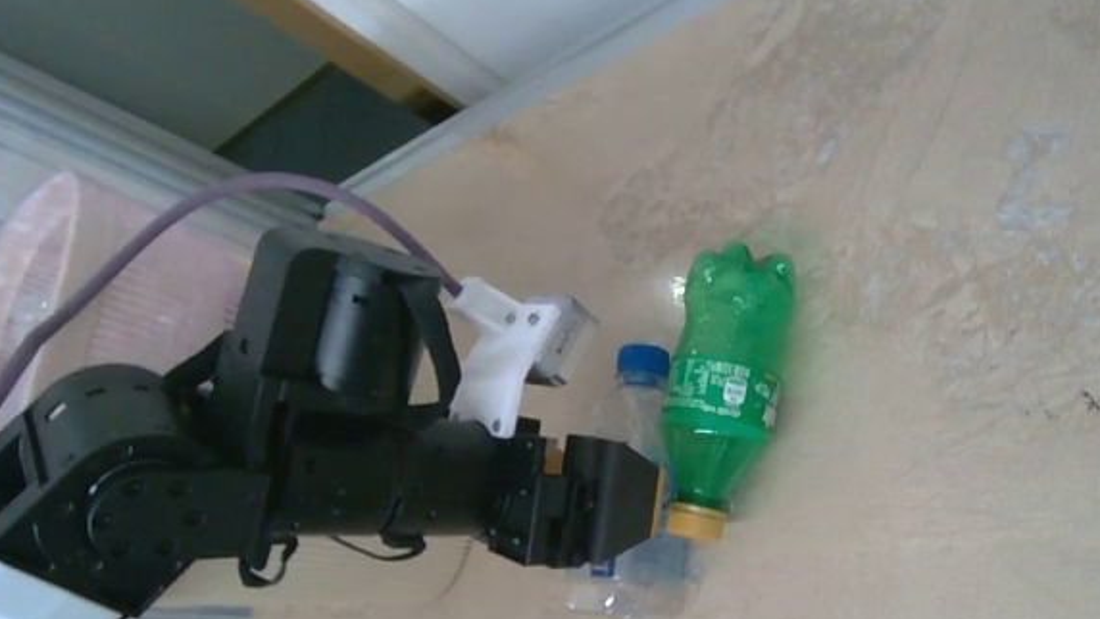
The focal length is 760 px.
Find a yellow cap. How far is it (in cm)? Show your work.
Location: (693, 521)
Endpoints: (669, 517), (724, 529)
Apparent size = sqrt((724 - 669)^2 + (529 - 517)^2) = 56 px
Physical size: about 2.9 cm
Depth = focal length * physical size / apparent size = 760 * 2.9 / 56 = 39.4 cm
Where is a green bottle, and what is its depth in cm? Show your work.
Location: (731, 352)
Endpoints: (699, 539), (748, 251)
Apparent size = sqrt((748 - 699)^2 + (539 - 251)^2) = 292 px
Physical size: about 16.1 cm
Depth = focal length * physical size / apparent size = 760 * 16.1 / 292 = 41.9 cm
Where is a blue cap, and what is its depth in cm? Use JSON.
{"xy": [637, 358], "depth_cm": 45.4}
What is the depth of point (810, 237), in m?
0.442
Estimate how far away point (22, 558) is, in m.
0.238
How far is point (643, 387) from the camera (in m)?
0.454
